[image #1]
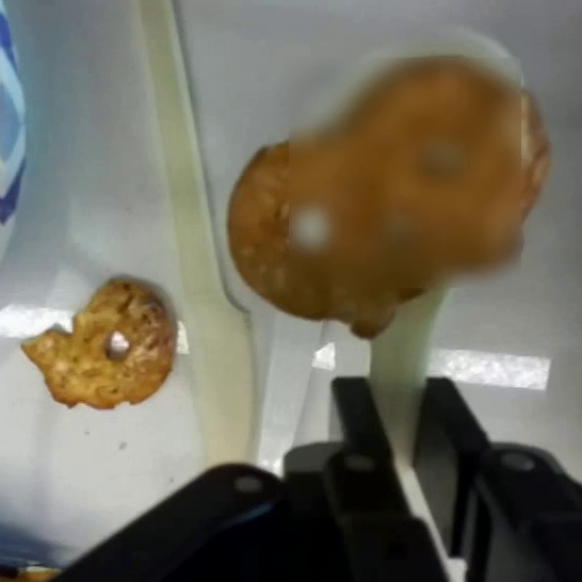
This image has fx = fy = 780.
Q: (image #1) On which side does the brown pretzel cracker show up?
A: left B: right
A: A
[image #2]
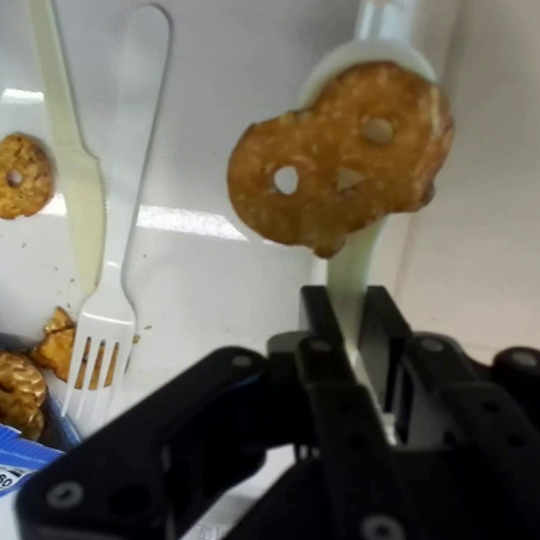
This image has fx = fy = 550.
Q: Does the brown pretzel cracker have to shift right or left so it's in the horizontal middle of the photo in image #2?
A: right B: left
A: B
